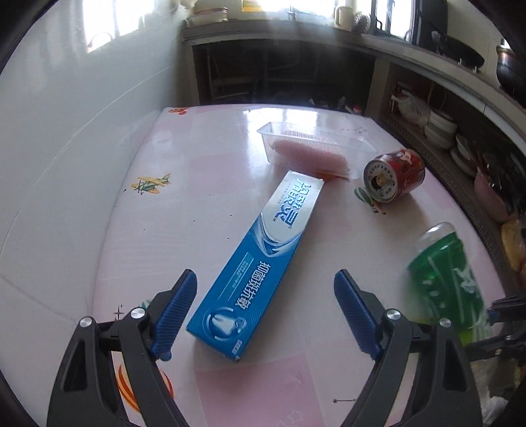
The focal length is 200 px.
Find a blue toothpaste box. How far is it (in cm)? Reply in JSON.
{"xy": [259, 262], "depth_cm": 16.2}
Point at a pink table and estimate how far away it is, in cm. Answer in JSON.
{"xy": [204, 210], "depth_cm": 23.9}
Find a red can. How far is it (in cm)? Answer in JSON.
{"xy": [394, 173], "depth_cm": 20.4}
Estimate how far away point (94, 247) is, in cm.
21.0
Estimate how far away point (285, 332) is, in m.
0.15
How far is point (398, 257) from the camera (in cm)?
19.6
